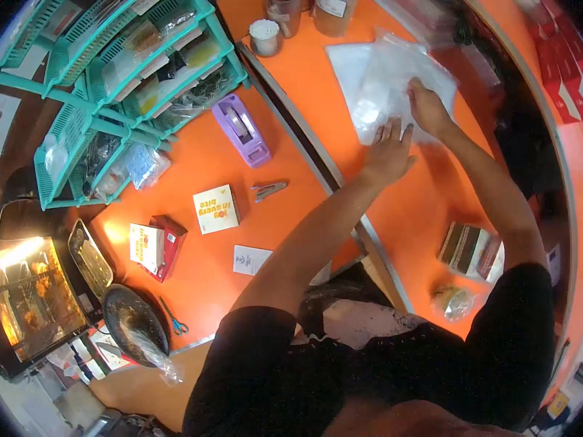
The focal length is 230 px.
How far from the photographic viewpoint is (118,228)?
688 millimetres

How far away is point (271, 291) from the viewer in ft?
0.90

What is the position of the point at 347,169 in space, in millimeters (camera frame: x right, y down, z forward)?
(125, -112, 488)

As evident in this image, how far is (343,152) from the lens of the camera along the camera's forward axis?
0.48 m

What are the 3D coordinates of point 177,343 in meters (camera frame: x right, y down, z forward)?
(-0.421, 0.460, 0.651)

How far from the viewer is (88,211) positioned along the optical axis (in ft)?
2.22

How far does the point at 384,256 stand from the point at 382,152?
259 mm

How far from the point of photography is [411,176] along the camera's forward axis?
49.5 cm

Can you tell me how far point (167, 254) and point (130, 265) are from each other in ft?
1.02

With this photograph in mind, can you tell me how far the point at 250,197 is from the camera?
24.01 inches

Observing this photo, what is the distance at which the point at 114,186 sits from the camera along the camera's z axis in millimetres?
554

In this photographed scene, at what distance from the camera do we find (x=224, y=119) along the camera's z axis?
513 mm

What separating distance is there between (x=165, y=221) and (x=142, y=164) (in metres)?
0.18

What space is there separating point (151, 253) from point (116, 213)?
0.37 meters

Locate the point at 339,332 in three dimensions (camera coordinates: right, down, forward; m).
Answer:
(0.070, 0.168, 0.293)

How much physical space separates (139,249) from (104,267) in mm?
396

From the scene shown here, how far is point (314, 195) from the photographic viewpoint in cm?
59.3

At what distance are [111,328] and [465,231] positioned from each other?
126.3 cm
